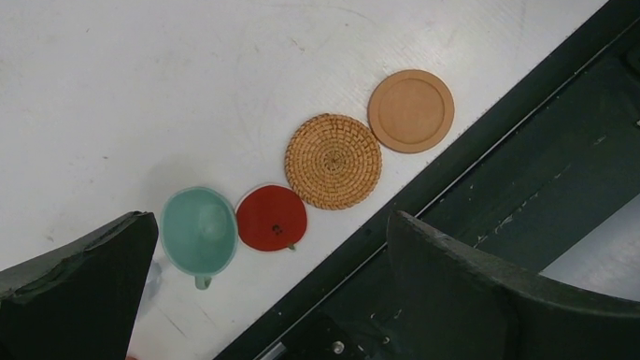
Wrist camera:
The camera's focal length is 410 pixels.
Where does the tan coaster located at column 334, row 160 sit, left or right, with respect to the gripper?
right

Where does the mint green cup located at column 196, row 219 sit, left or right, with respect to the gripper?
left

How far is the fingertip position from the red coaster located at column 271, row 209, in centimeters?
32.8

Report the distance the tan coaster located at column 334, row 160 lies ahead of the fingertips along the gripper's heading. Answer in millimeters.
220

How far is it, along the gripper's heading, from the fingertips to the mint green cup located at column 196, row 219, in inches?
7.1

